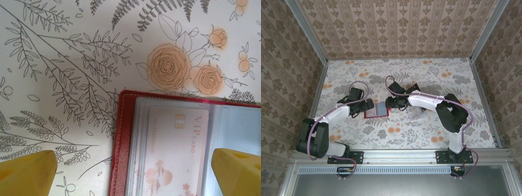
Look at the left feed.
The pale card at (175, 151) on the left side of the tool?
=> no
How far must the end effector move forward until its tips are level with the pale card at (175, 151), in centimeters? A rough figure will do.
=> 4 cm or so.
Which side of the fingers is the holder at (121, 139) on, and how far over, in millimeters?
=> Just about 10 mm left.
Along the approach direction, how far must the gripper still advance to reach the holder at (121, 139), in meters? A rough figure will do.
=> 0.03 m.
